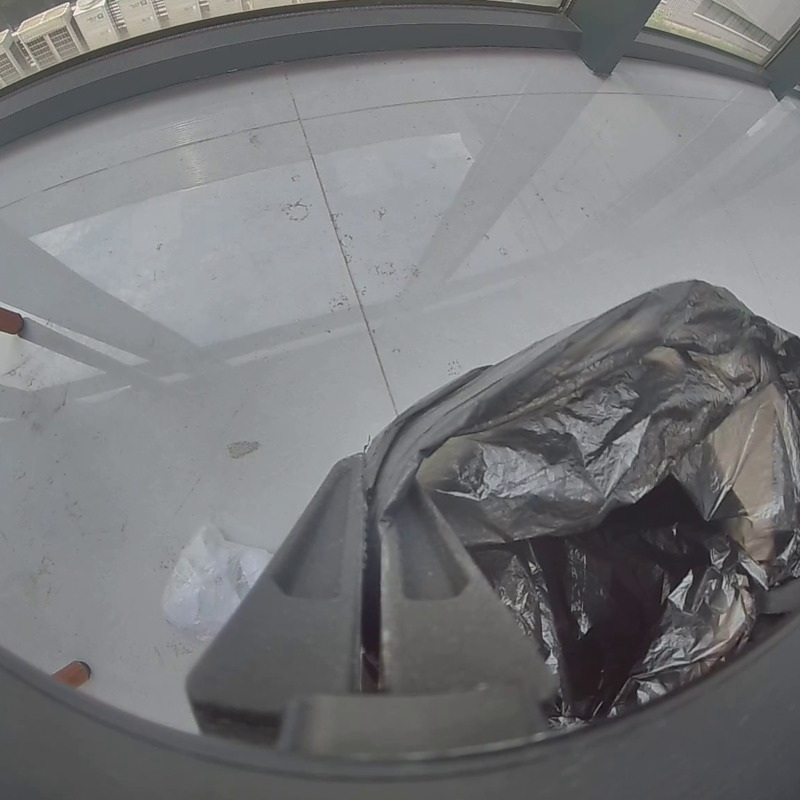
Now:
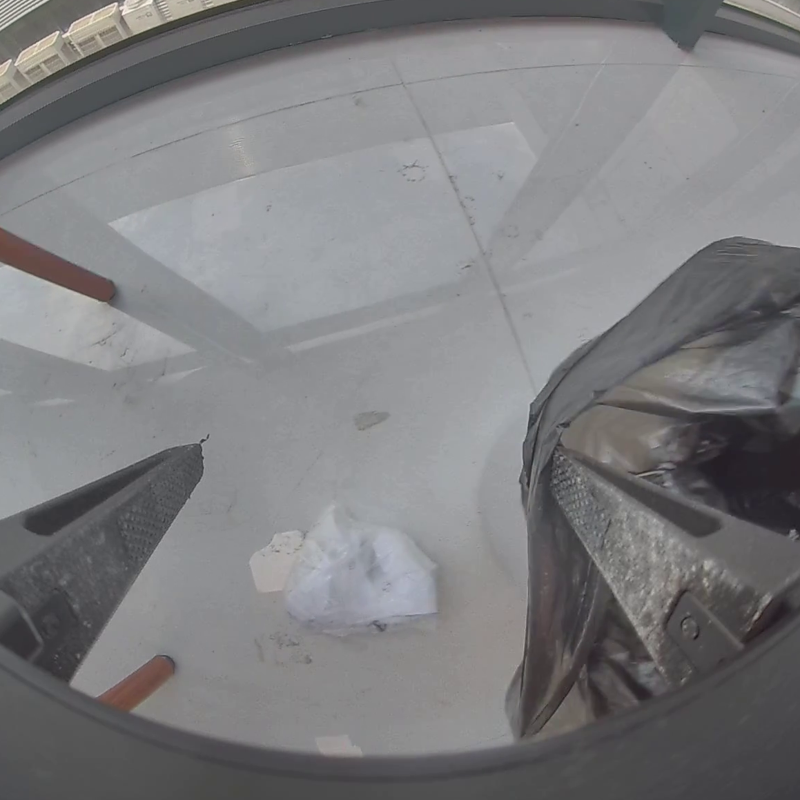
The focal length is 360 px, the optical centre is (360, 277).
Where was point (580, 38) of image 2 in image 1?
[491, 69]
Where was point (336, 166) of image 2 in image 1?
[226, 205]
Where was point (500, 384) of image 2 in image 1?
[368, 417]
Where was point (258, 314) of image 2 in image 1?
[146, 348]
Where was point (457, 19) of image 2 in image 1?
[366, 51]
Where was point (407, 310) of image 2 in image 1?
[280, 346]
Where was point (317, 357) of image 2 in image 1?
[197, 390]
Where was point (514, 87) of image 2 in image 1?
[411, 121]
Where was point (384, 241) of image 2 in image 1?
[264, 279]
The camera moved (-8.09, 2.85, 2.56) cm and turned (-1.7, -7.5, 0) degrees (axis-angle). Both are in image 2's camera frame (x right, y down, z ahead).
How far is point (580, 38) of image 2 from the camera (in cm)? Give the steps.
Match in image 1: (491, 69)
Lens distortion: too large to triangulate
Depth by eye ≈ 50.0 cm
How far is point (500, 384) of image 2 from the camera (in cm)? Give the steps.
Match in image 1: (368, 417)
Lens distortion: too large to triangulate
Depth by eye ≈ 32.5 cm
